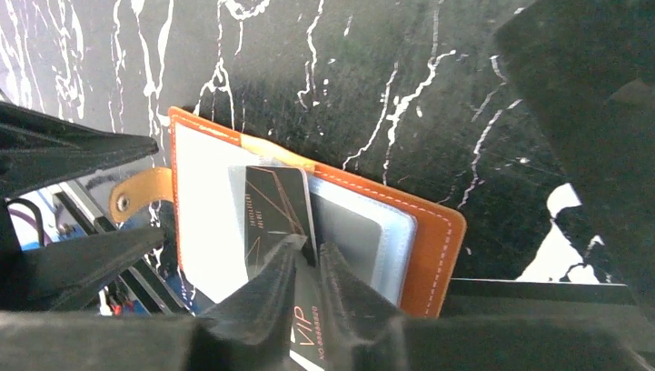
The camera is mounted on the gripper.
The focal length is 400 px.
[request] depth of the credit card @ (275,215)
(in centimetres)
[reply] 16.4 centimeters
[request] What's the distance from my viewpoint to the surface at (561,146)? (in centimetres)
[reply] 10.2 centimeters
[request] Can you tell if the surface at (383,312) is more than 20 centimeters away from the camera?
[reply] no
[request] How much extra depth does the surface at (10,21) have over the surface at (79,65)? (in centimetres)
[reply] 6.0 centimeters
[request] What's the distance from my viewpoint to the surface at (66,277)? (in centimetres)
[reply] 19.2 centimeters
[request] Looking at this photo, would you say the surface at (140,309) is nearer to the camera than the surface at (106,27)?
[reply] no
